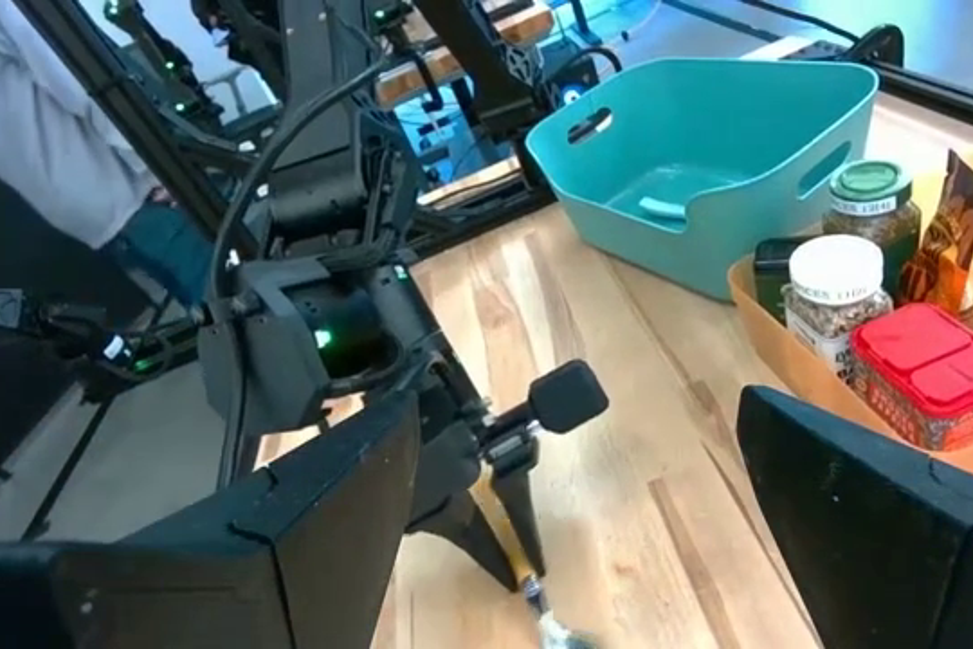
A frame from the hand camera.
During a left-to-right gripper sweep in the camera's view, is the green-lidded jar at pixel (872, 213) reached after or before the gripper's present spot? Answer: after
Would the green-lidded jar be in the half of this photo touching the neighbouring image if the neighbour went on the left? Answer: no
